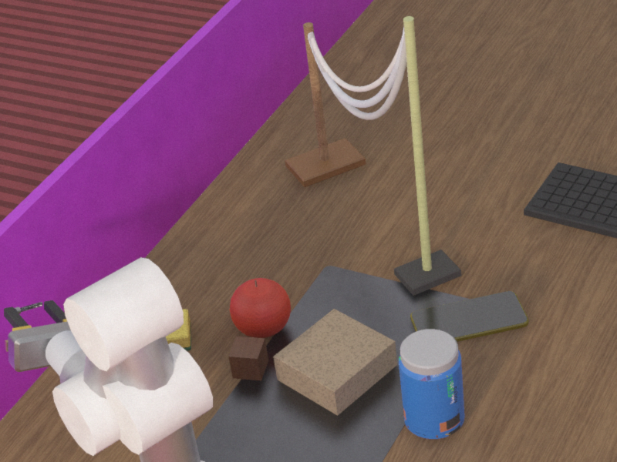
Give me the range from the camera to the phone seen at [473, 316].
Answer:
~6 ft
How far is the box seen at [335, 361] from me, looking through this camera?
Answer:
~6 ft
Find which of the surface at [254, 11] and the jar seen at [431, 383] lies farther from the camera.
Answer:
The surface at [254, 11]
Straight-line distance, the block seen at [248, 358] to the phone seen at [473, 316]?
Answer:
~1 ft
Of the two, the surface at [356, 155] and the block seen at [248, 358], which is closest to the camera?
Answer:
The block seen at [248, 358]
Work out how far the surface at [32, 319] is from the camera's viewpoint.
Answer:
~7 ft
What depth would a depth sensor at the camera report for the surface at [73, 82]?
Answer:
~13 ft
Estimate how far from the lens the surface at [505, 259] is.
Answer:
~7 ft
